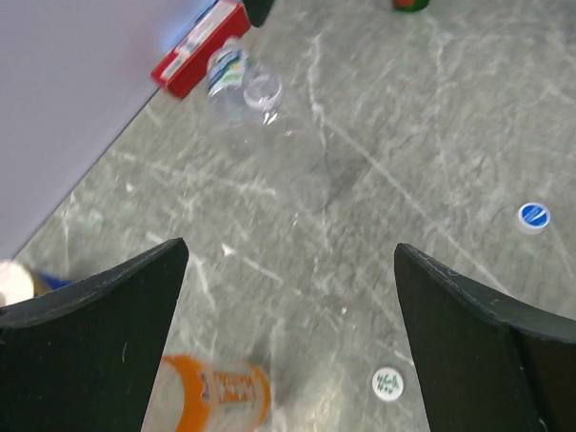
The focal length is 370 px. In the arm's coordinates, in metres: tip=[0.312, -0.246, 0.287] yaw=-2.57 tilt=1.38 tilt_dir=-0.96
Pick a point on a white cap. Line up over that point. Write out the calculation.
White cap: at (385, 383)
Spot straight below the gripper: (359, 345)
Gap right in the image: about 0.023 m
Gap up in the image: about -0.037 m
Image right, in the arm's axes = (cos(yaw), sin(yaw)) = (cos(-2.57), sin(-2.57)) = (-0.841, -0.541)
Image up, in the arm's axes = (-sin(yaw), cos(yaw)) = (0.541, -0.841)
Move = gap right * image right + gap up * image up = 0.023 * (-0.841, -0.541) + (-0.037) * (0.541, -0.841) = (-0.039, 0.019) m
Goal = tip + move = (0.312, -0.246) + (-0.039, 0.019) = (0.273, -0.227) m
Distance to move = sqrt((-0.039)^2 + 0.019^2) = 0.043 m
Already lined up (within 0.02 m)? 0.043 >= 0.02, so no
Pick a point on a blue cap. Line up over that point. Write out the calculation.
Blue cap: at (533, 217)
Spot straight below the gripper: (359, 345)
Gap right in the image: about 0.189 m
Gap up in the image: about 0.118 m
Image right, in the arm's axes = (cos(yaw), sin(yaw)) = (cos(-2.57), sin(-2.57)) = (-0.841, -0.541)
Image up, in the arm's axes = (-sin(yaw), cos(yaw)) = (0.541, -0.841)
Move = gap right * image right + gap up * image up = 0.189 * (-0.841, -0.541) + 0.118 * (0.541, -0.841) = (-0.095, -0.201) m
Goal = tip + move = (0.312, -0.246) + (-0.095, -0.201) = (0.217, -0.447) m
Distance to move = sqrt((-0.095)^2 + (-0.201)^2) = 0.222 m
Already lined up (within 0.02 m)? 0.222 >= 0.02, so no
